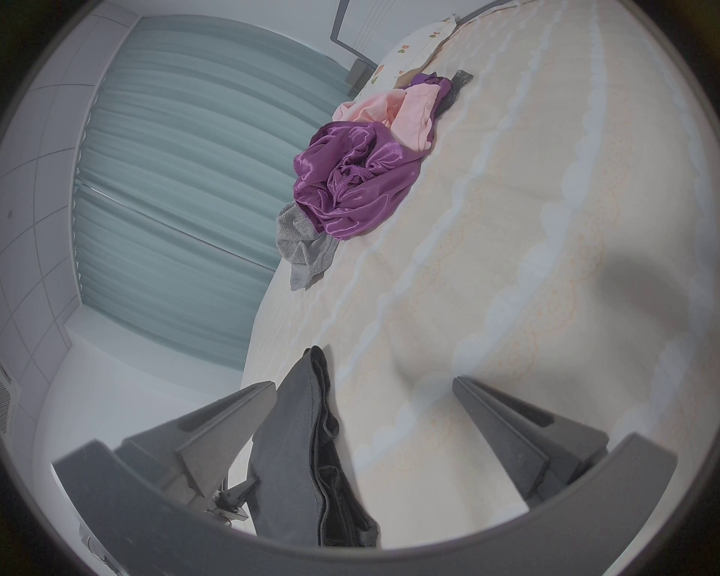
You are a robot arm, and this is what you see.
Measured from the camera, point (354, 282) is 22 centimeters away.
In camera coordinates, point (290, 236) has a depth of 33 centimeters.
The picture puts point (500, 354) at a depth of 7 centimeters.
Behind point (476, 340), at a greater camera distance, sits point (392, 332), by 5 centimeters.
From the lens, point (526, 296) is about 7 centimeters away.
